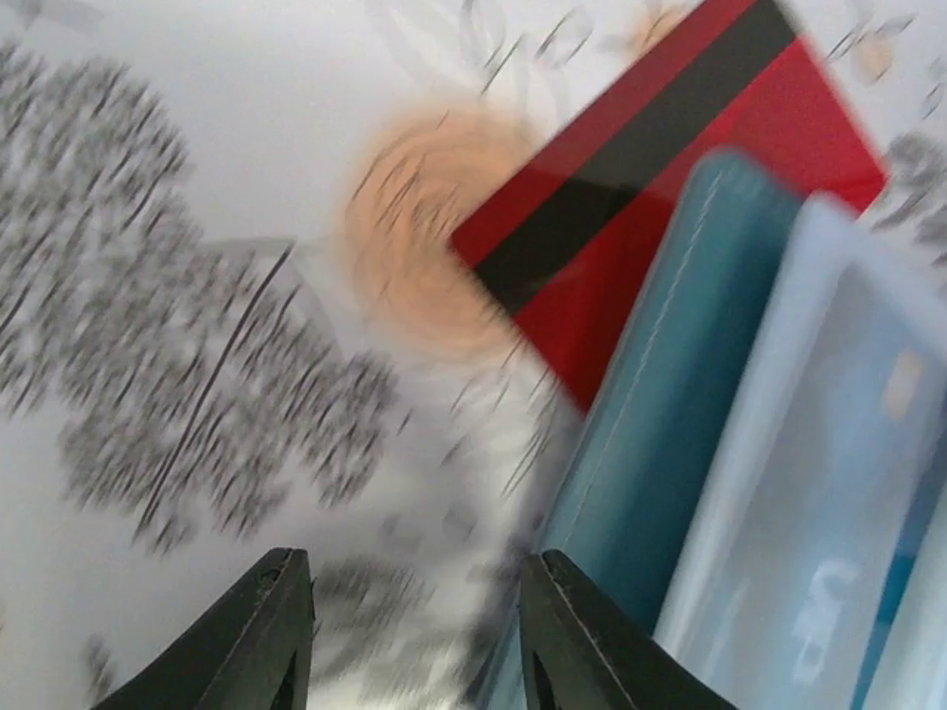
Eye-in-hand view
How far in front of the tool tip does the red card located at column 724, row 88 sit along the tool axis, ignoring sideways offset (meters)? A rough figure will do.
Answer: approximately 0.06 meters
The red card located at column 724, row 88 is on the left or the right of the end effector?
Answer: right
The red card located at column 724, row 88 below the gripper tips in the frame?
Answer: no
